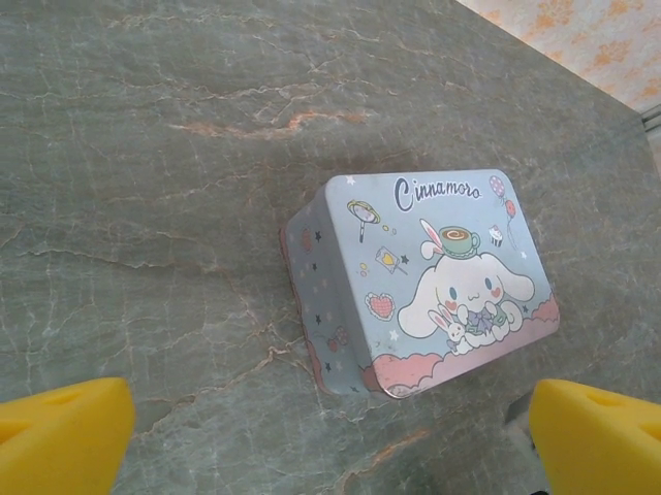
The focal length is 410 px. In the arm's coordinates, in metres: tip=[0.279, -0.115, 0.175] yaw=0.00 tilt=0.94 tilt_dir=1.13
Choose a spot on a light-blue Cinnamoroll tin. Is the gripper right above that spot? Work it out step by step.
Light-blue Cinnamoroll tin: pixel (434, 279)
Spot straight below the gripper: (184, 402)
Error right in the picture ≈ 0.124 m
Error up in the picture ≈ 0.070 m
Picture right, in the arm's axes = (cos(yaw), sin(yaw)) = (cos(0.00), sin(0.00)) = (1.000, 0.000)
Picture up, in the arm's axes = (-sin(yaw), cos(yaw)) = (0.000, 1.000)
Move = error right × picture right + error up × picture up = 0.124 × (1.000, 0.000) + 0.070 × (0.000, 1.000) = (0.124, 0.070) m
New position = tip + move = (0.279, -0.115) + (0.124, 0.070) = (0.403, -0.045) m
Length of the move = √(0.124² + 0.070²) = 0.142 m
Lined up (within 0.02 m)? 0.142 ≥ 0.02, so no
